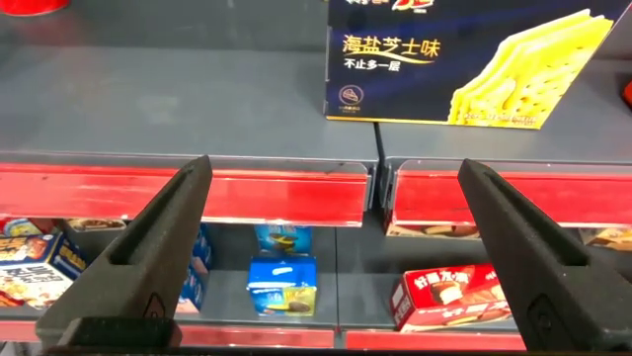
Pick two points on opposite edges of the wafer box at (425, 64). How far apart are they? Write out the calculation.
Physical span ~ 15.8 cm
Opposite edges: (328, 64), (586, 64)
Span in pixels = 586 - 328 = 258 px
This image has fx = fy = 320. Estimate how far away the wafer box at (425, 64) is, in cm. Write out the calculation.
Distance from the camera = focal length * physical span / span in pixels = 320 * 15.8 / 258 = 19.6 cm
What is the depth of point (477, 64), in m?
0.200
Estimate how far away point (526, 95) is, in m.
0.214
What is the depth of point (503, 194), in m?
0.101
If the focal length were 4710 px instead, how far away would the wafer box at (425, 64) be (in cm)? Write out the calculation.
Distance from the camera = focal length * physical span / span in pixels = 4710 * 15.8 / 258 = 288.4 cm
